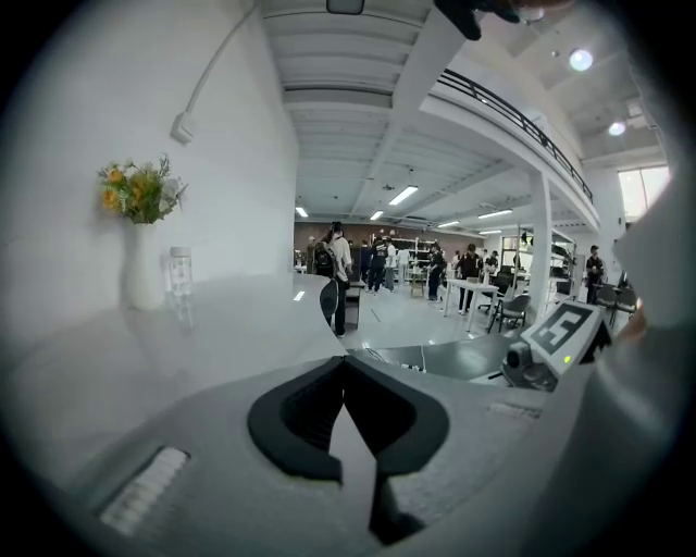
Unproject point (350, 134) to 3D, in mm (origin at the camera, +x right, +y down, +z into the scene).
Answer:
(88, -2069, 1966)

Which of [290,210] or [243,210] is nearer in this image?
[243,210]

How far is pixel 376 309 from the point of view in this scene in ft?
11.234

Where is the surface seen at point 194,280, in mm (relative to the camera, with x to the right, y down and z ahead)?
(-624, 21, 537)

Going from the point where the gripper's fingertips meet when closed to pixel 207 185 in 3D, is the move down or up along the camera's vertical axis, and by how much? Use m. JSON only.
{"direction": "up", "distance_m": 0.461}

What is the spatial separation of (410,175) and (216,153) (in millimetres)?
3584

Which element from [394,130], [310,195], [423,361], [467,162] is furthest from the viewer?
[310,195]

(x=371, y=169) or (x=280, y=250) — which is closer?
(x=280, y=250)

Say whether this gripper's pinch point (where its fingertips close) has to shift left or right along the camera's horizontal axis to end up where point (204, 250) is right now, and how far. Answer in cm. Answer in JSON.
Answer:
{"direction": "left", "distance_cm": 63.8}

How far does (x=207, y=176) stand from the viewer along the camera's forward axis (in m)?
0.543

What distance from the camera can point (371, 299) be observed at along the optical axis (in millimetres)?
4045

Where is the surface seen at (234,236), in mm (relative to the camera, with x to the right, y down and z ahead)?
(-648, -226, 843)

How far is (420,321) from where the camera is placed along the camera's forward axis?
9.240 feet

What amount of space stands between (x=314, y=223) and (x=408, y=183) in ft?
8.684

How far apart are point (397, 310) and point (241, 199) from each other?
10.785 ft

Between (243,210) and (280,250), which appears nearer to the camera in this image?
(243,210)

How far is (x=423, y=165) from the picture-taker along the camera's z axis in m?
2.631

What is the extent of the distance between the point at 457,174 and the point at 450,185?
1.808 ft

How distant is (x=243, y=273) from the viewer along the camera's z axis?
963 millimetres

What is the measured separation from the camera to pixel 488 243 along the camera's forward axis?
13.147 feet

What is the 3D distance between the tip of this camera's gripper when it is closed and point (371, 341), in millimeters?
2312

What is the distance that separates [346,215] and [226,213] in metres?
3.929

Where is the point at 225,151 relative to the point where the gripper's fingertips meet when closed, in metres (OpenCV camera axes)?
(-0.636, -0.705, 0.514)

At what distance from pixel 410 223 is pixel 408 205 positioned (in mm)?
515

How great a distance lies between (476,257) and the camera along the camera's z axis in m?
3.033

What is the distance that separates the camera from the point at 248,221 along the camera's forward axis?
0.995 metres

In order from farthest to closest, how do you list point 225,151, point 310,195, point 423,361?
point 310,195 > point 423,361 > point 225,151
